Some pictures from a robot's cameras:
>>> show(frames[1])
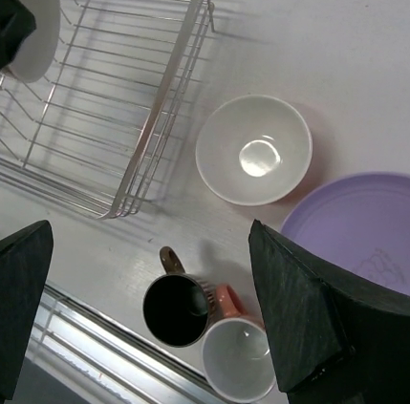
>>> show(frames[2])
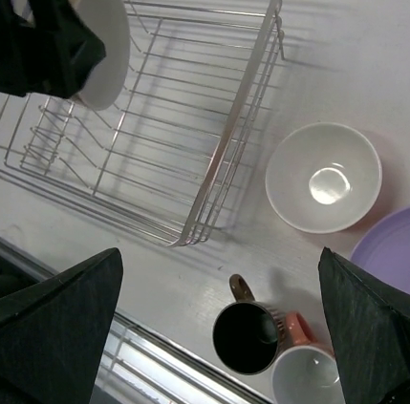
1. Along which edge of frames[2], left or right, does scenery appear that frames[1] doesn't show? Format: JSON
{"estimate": "left"}
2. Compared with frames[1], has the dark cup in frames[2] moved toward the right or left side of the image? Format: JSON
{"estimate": "right"}
